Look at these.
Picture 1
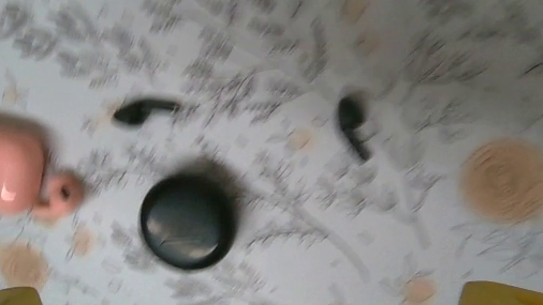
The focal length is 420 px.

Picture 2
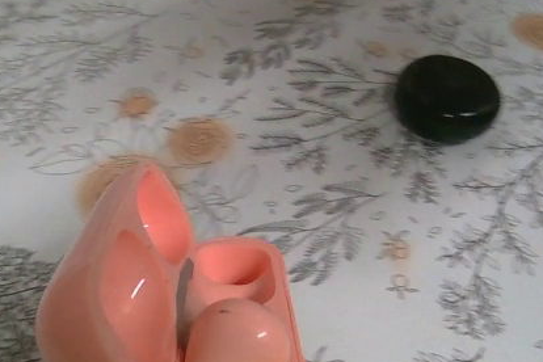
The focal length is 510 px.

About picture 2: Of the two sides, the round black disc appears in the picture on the right.
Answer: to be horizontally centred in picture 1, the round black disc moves right.
